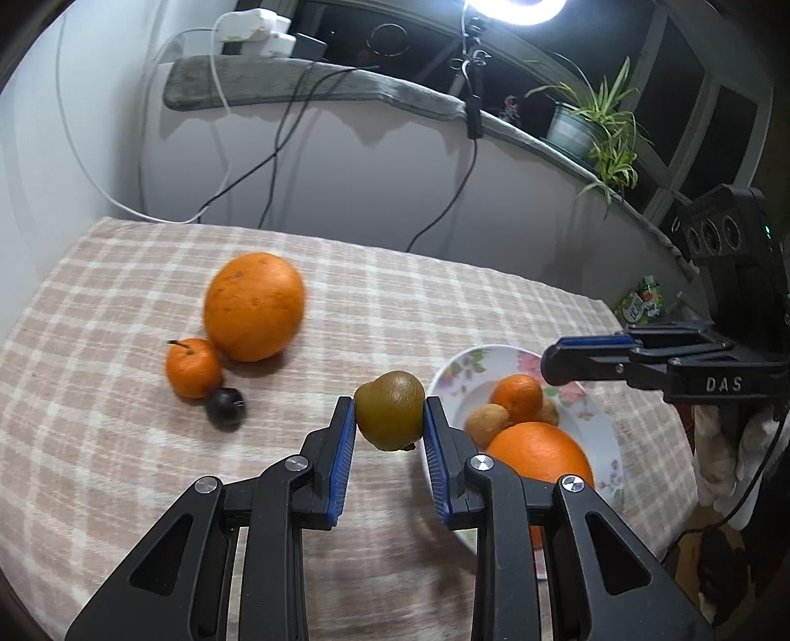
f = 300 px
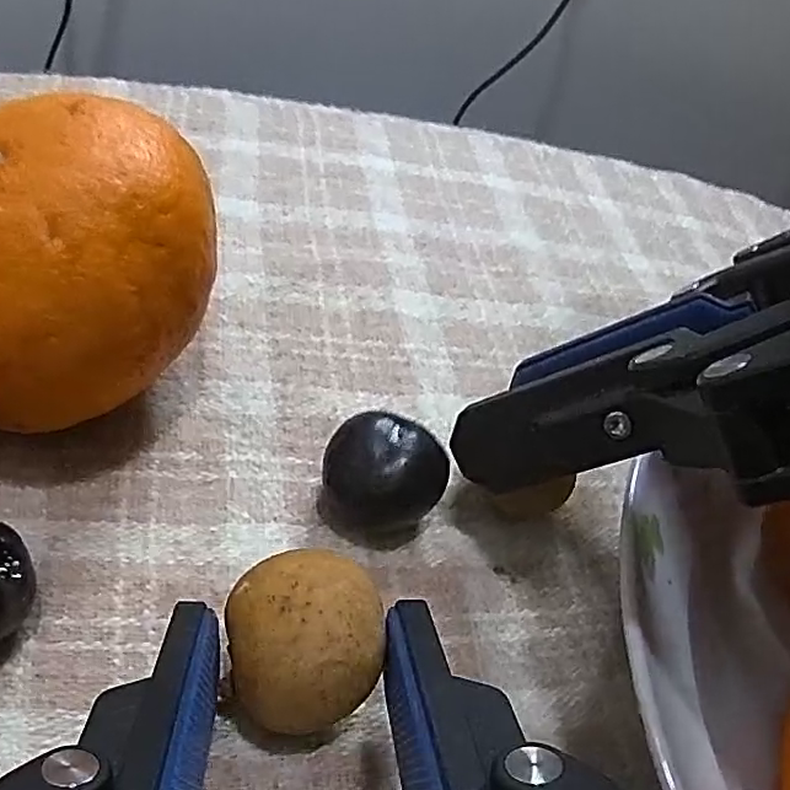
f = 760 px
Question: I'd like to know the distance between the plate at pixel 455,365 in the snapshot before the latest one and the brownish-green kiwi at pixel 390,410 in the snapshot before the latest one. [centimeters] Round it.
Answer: It comes to 10 centimetres.

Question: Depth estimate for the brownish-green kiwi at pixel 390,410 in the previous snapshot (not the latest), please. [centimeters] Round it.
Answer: 11 centimetres or so.

